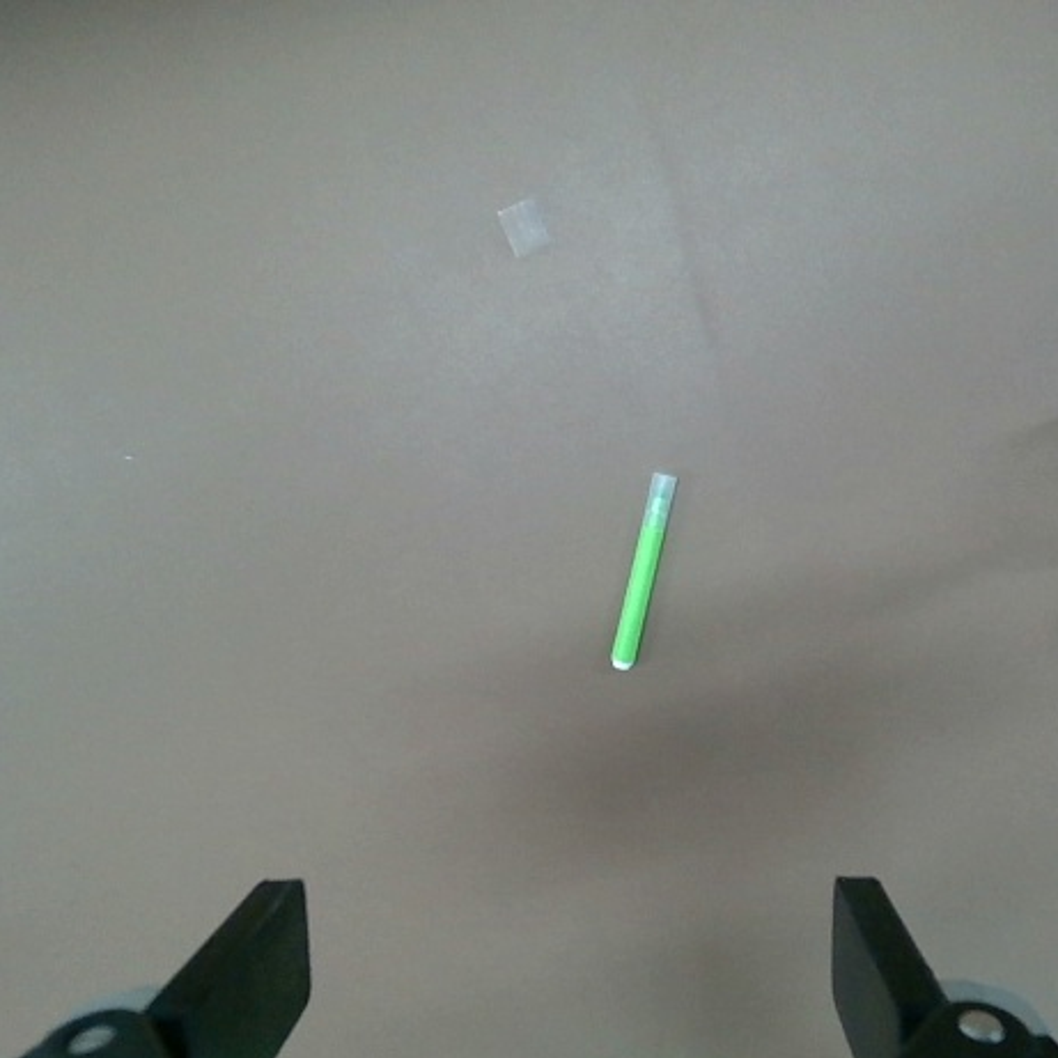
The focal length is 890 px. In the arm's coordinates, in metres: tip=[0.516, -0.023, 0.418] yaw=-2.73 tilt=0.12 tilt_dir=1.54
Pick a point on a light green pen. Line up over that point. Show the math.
Light green pen: at (659, 494)
Going straight down, the gripper lands at: (646, 530)
Gap right in the picture ≈ 0.009 m
Gap up in the picture ≈ 0.023 m
Picture right, in the arm's axes = (cos(yaw), sin(yaw)) = (cos(-2.73), sin(-2.73)) = (-0.916, -0.400)
Picture up, in the arm's axes = (-sin(yaw), cos(yaw)) = (0.400, -0.916)
Move = gap right · picture right + gap up · picture up = 0.009 · (-0.916, -0.400) + 0.023 · (0.400, -0.916) = (0.001, -0.025) m
New position = tip + move = (0.516, -0.023) + (0.001, -0.025) = (0.517, -0.048) m
Length of the move = √(0.001² + (-0.025)²) = 0.025 m
Lined up before moving (within 0.02 m)? 0.025 ≥ 0.02, so no
